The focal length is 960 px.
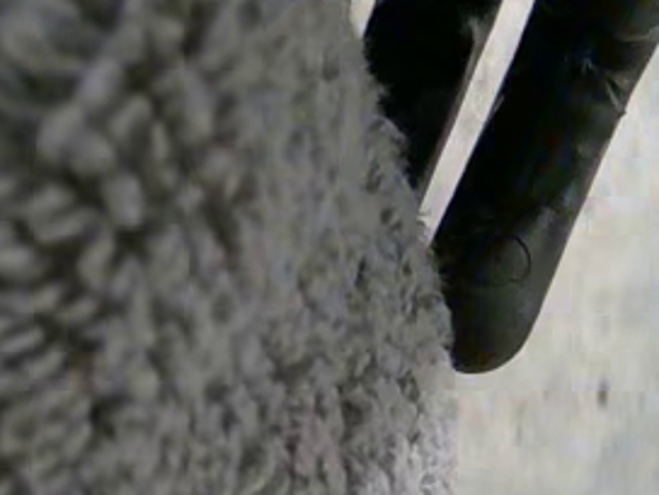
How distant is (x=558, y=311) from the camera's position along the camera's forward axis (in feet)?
1.579

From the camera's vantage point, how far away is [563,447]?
1.502ft

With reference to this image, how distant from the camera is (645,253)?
1.641 feet

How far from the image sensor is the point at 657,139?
524mm

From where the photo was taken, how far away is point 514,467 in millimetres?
450

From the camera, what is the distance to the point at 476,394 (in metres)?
0.459

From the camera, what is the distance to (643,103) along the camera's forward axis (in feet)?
1.740
